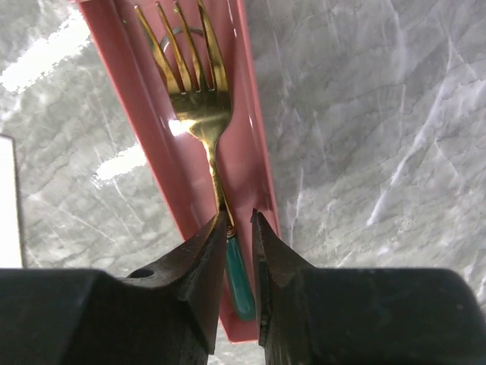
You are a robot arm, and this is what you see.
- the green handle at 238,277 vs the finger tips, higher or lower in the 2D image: lower
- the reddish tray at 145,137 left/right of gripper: left
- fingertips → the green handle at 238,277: 0.04 m
